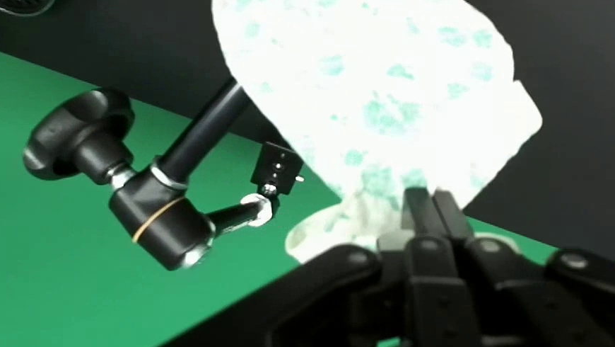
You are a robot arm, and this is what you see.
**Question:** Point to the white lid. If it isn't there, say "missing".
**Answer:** missing

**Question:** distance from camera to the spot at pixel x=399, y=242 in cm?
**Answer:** Approximately 14.2 cm

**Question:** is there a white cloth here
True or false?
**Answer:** True

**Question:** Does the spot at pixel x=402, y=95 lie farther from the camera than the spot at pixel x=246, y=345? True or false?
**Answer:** True

